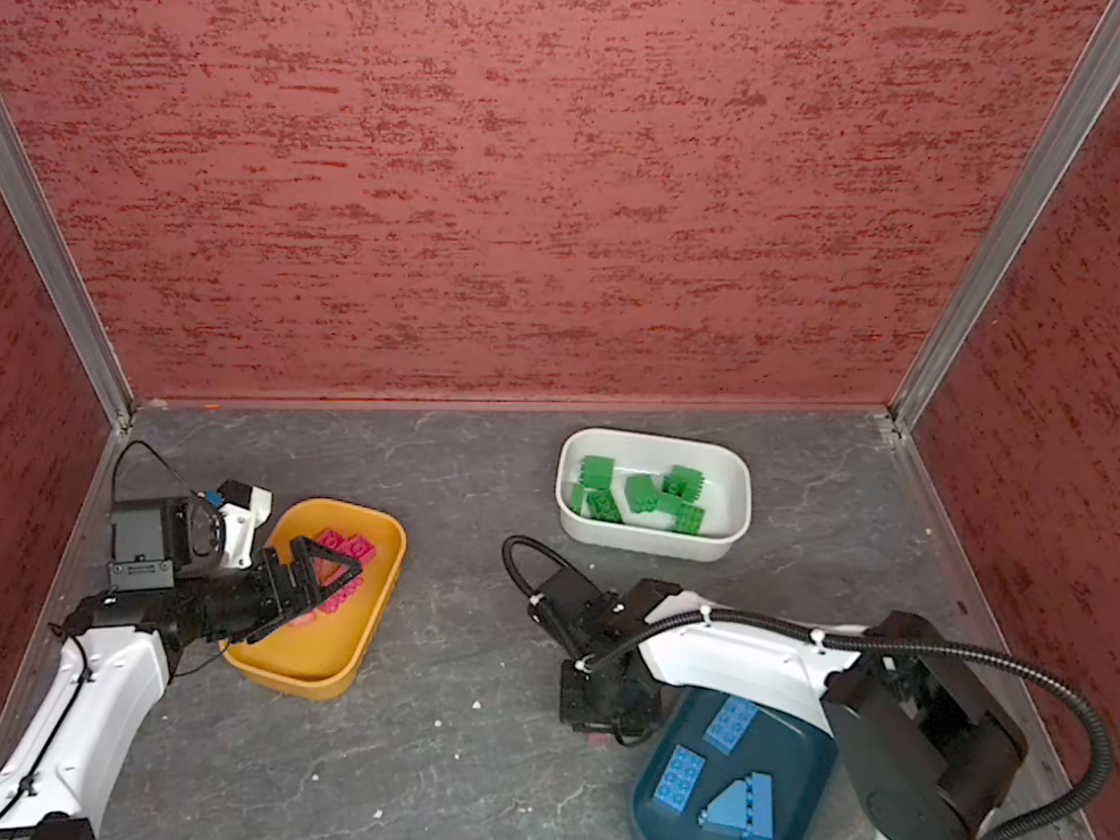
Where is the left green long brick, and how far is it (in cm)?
(598, 503), 110.8 cm
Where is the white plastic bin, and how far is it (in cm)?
(726, 500), 113.2 cm
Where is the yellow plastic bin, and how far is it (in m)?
(339, 644), 1.002 m
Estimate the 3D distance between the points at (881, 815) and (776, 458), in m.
0.738
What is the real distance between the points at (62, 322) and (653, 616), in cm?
91.1
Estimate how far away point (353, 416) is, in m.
1.240
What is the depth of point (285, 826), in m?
0.848
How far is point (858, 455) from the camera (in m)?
1.207
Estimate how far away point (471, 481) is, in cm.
116.4
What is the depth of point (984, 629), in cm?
106.6
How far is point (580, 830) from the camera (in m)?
0.852
